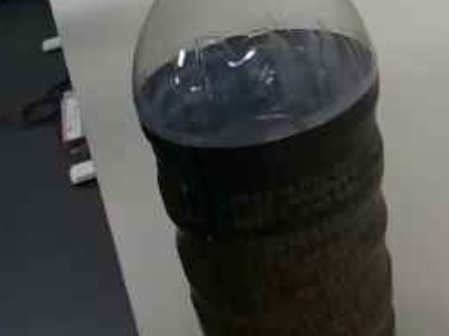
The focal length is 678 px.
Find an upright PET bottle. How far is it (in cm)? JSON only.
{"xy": [268, 144], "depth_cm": 16.4}
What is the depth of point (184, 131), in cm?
16.8
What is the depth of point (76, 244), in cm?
168.6
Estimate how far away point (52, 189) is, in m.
1.929
